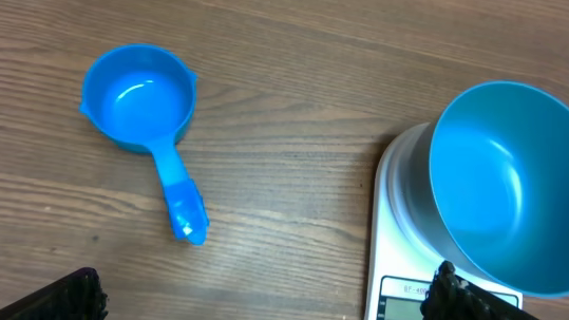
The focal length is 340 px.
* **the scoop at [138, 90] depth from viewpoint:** 12.4 inches
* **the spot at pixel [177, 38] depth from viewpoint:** 13.6 inches
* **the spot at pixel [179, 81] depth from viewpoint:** 12.0 inches
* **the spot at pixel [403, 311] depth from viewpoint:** 12.0 inches
